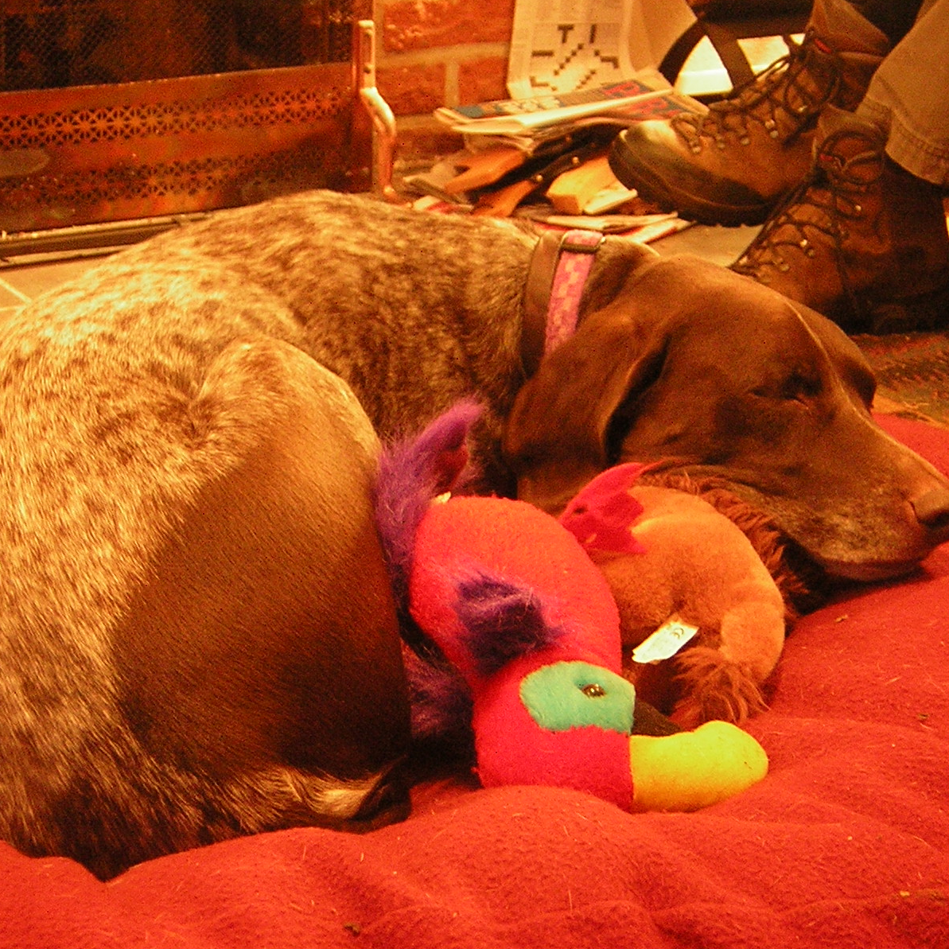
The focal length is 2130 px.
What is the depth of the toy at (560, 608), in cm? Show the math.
Edges: (391, 448), (689, 811)
Actual size ≈ 24.1 cm
Size in pixels = √((689 − 391)² + (811 − 448)²) = 470 px
Depth = focal length × actual size / size in pixels = 2130 × 24.1 / 470 = 109.2 cm
